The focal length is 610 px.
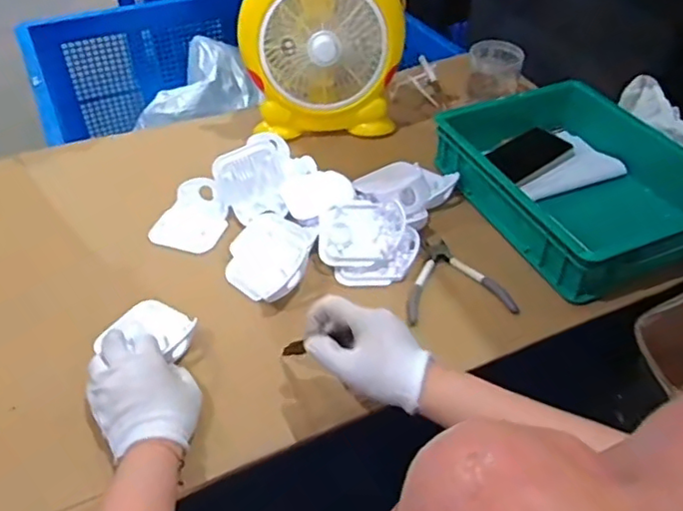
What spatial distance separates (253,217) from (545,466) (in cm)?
48.1

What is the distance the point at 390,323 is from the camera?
53.8 cm

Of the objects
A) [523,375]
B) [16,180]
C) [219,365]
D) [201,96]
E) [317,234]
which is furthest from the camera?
[201,96]

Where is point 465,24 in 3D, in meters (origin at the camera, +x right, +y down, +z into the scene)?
(0.283, -0.526, 1.382)

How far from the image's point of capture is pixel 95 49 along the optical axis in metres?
1.378

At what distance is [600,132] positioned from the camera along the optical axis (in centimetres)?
88.2

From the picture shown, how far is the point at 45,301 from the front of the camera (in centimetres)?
68.1

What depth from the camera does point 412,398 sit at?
1.648ft

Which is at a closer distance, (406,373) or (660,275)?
(406,373)

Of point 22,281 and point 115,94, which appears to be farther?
point 115,94

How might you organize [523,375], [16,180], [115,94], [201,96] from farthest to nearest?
[115,94] > [201,96] > [523,375] > [16,180]

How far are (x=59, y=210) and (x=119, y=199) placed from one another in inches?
3.01

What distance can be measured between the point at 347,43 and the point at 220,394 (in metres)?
0.549

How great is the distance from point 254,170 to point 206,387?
297mm

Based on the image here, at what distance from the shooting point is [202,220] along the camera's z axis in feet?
2.607

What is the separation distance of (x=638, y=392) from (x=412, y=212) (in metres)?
0.511

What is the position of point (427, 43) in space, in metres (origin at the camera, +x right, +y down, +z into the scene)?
(0.175, -0.429, 1.227)

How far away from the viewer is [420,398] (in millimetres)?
502

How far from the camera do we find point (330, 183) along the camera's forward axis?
79.5 centimetres

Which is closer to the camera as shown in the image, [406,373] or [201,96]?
[406,373]

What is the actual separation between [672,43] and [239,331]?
0.747m

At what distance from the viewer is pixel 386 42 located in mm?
877

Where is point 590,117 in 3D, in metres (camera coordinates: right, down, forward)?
(0.364, -0.202, 0.888)
